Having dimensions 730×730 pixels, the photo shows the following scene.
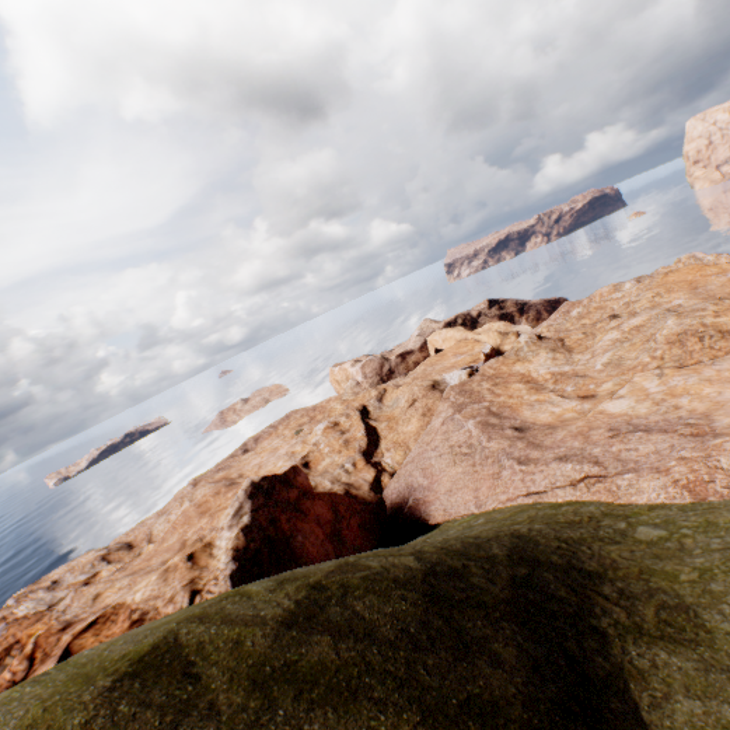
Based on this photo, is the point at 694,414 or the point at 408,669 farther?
the point at 694,414

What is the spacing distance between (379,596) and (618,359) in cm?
3387

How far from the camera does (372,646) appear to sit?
31.0 ft

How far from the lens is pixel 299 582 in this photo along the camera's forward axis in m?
11.9

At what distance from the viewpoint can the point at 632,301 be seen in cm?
4682

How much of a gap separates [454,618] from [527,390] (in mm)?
31394

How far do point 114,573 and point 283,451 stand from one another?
2717cm

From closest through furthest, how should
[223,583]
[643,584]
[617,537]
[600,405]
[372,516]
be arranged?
[643,584] → [617,537] → [223,583] → [600,405] → [372,516]

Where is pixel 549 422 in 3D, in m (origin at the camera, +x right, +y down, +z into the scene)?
(13.63, 4.23, 32.21)

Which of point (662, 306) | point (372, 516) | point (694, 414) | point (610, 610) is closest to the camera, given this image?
point (610, 610)

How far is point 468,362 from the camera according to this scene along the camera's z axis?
60.3 meters

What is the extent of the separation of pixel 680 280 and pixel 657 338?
15.9 metres

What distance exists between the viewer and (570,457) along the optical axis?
25.3m

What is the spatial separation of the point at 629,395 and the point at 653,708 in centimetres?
2350

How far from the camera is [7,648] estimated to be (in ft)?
75.9

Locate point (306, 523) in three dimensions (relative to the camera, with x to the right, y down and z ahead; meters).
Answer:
(-3.28, 9.11, 26.59)

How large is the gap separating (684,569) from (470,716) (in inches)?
394

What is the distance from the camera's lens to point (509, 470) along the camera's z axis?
28322 millimetres

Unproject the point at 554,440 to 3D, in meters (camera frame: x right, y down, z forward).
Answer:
(12.26, 4.90, 28.37)

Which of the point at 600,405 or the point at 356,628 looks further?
the point at 600,405

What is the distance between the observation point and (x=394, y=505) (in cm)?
3653

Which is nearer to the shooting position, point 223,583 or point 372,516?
point 223,583

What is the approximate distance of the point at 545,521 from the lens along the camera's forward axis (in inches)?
801
